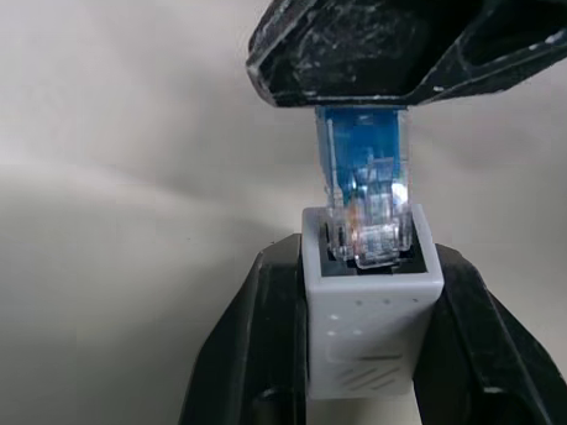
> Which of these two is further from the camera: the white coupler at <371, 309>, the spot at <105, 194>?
the spot at <105, 194>
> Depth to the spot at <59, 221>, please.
4.1 in
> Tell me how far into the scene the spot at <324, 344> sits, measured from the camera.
3.0 in
